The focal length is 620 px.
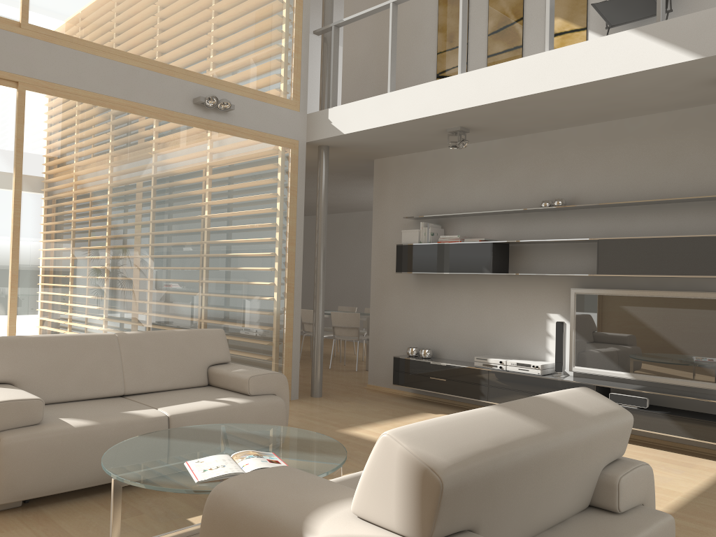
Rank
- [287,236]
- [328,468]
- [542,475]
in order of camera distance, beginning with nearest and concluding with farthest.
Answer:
[542,475], [328,468], [287,236]

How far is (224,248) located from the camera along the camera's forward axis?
5.84 m

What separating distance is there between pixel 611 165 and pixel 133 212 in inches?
161

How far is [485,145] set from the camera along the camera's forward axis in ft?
20.6

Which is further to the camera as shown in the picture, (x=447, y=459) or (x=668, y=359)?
(x=668, y=359)

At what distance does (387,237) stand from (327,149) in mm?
1241

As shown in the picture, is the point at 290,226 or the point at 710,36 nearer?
the point at 710,36

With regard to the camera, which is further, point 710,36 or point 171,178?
point 171,178

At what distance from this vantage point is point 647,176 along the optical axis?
5144mm

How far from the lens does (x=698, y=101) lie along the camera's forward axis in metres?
4.76

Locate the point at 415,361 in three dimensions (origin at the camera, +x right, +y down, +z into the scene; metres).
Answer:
(0.60, 0.96, 6.42)

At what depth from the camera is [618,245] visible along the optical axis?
4989 millimetres

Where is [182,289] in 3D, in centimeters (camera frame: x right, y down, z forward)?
(-156, 19, 553)

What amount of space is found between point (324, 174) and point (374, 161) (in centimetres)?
93

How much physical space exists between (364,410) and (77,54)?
3.98 meters

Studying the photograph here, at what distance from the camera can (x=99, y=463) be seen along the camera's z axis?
3425mm

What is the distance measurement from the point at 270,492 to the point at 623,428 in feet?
4.39

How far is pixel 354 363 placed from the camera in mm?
9397

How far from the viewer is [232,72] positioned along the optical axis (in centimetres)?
589

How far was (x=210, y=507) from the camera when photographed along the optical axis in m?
2.01

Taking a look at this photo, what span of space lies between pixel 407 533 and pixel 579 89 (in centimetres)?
385

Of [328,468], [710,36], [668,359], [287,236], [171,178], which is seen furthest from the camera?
[287,236]

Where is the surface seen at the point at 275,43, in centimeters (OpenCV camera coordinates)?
(-83, -227, 625)
